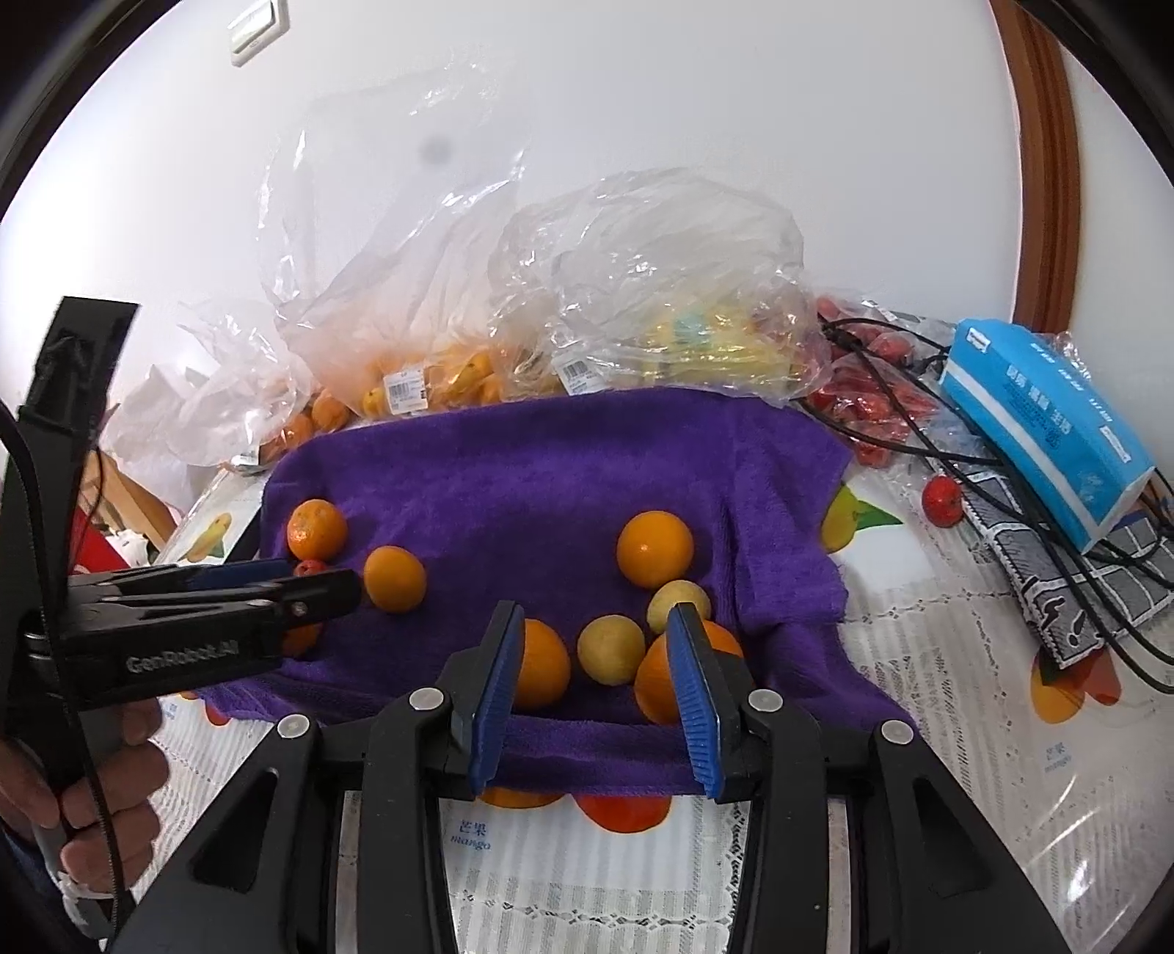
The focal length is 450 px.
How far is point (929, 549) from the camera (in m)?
0.18
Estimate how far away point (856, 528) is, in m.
0.20
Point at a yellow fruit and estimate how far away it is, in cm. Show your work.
Position in the image: (610, 648)
Opposite edges: (595, 681), (625, 616)
Apparent span = sqrt((625 - 595)^2 + (681 - 616)^2) = 72 px
Actual span: about 2.7 cm
Distance from the camera = focal length * actual span / apparent span = 450 * 2.7 / 72 = 16.9 cm
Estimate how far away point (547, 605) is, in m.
0.21
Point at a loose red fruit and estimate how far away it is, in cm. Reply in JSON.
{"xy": [943, 502], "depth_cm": 19.0}
